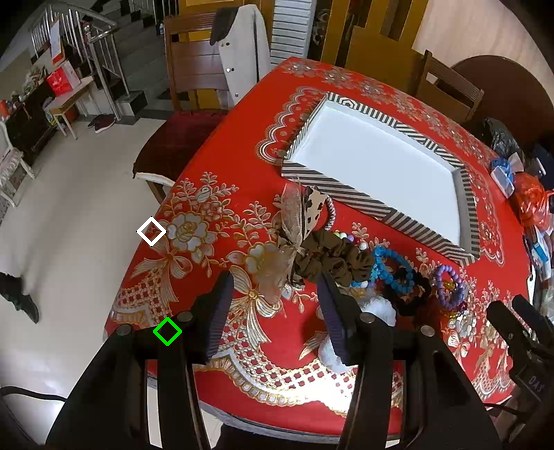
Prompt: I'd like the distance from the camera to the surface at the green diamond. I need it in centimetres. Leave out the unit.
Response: 6.7

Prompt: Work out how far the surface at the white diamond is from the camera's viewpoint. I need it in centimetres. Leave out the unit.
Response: 23.1

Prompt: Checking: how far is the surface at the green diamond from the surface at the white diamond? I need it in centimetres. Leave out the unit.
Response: 20.1

